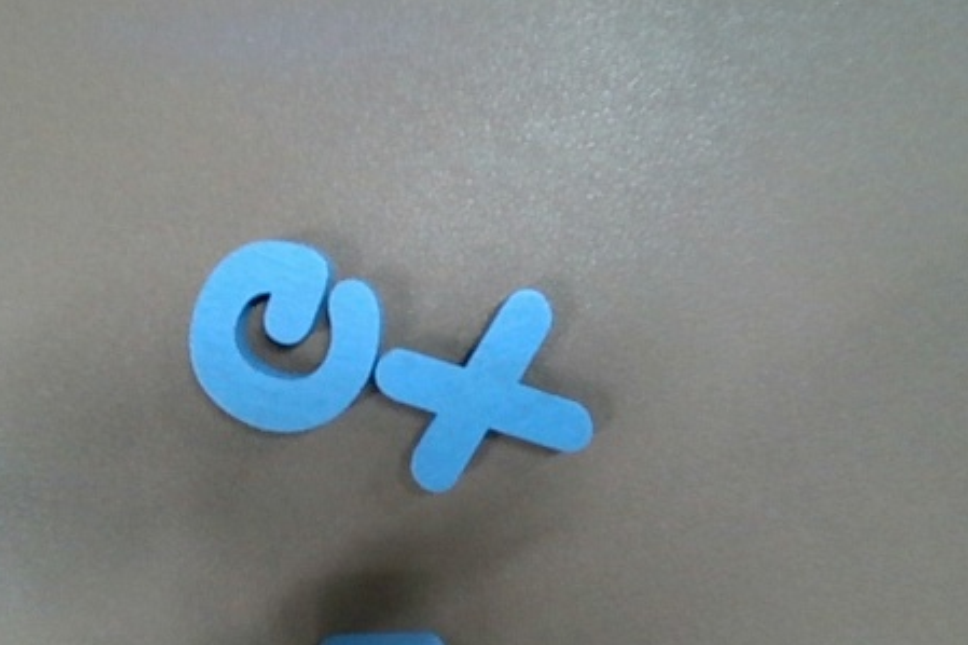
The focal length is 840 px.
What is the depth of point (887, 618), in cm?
15.3
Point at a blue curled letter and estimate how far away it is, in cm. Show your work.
Location: (283, 272)
Edge pixels: (199, 295), (367, 379)
Span in the image = √((367 − 199)² + (379 − 295)²) = 188 px
Actual span ≈ 3.1 cm
Depth = focal length × actual span / span in the image = 840 × 3.1 / 188 = 13.9 cm
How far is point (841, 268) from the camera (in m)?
0.145
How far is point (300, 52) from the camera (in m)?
0.141
